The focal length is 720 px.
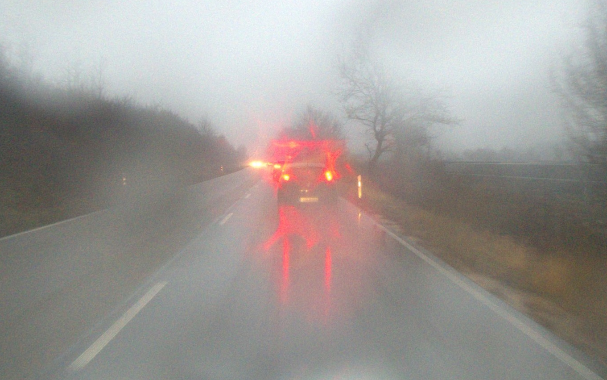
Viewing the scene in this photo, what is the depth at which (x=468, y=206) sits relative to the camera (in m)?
23.7

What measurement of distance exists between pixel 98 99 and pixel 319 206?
23987mm

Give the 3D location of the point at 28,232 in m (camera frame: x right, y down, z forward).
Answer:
(-5.94, 0.87, 15.72)

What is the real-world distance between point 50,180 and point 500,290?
23.9 metres

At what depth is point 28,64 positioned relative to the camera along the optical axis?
29.0 metres

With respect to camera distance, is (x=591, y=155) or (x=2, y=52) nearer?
(x=591, y=155)

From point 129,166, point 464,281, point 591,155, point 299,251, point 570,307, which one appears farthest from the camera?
point 129,166

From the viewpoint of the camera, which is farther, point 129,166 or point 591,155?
point 129,166

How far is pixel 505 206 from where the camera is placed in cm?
2205

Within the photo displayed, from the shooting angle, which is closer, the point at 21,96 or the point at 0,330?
the point at 0,330

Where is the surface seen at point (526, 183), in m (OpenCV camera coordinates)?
(6.77, -0.18, 21.74)

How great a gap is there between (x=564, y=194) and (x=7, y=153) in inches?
747

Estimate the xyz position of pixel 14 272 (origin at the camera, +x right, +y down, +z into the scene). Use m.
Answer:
(-4.09, 1.11, 10.33)

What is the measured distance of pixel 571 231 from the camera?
19798 mm

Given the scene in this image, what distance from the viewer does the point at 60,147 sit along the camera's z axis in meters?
32.7

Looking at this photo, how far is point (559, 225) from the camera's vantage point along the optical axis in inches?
796

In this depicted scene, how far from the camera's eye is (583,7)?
16948 millimetres

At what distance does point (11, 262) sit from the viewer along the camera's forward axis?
11.0 meters

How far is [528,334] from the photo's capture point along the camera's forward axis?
22.4ft

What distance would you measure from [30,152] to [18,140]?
652 mm

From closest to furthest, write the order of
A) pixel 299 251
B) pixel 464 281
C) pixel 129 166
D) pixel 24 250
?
pixel 464 281 < pixel 24 250 < pixel 299 251 < pixel 129 166

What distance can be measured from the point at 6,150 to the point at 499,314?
2324cm

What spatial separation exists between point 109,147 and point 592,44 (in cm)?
3170
